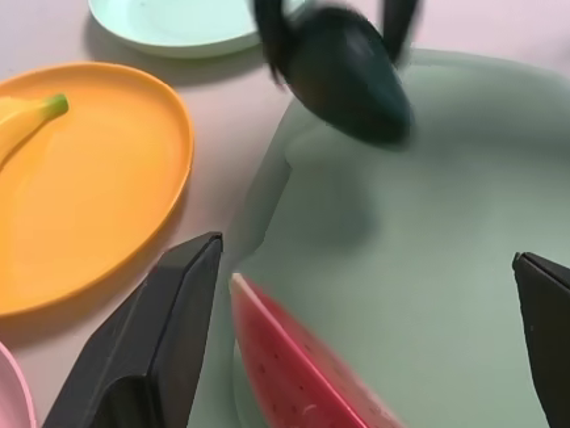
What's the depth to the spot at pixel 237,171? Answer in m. The estimated depth of the spot at pixel 237,171 from the camera is 0.351 metres.
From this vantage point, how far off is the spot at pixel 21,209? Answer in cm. The distance from the camera to the spot at pixel 21,209 is 35.5 centimetres.
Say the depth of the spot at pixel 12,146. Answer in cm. Seen from the camera, the spot at pixel 12,146 lies at a depth of 38.3 centimetres.
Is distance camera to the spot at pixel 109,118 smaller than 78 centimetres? yes
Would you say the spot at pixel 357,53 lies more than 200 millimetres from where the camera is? yes
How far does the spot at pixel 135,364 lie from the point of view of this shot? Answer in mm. In this image, the depth of the spot at pixel 135,364 is roughly 81 millimetres.
